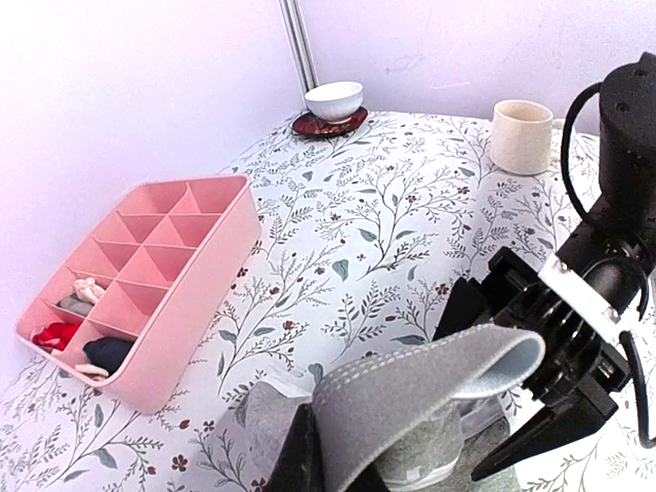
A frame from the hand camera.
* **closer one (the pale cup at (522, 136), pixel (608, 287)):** pixel (608, 287)
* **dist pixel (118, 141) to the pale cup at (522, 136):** 0.596 m
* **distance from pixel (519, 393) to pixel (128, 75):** 0.642 m
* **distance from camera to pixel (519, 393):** 0.239 m
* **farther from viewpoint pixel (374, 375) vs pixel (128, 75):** pixel (128, 75)
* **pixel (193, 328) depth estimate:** 0.335 m
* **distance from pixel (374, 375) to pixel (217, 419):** 0.264 m
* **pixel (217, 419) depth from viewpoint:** 0.278 m
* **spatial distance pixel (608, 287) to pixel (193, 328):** 0.349 m
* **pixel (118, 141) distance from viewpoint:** 0.464 m
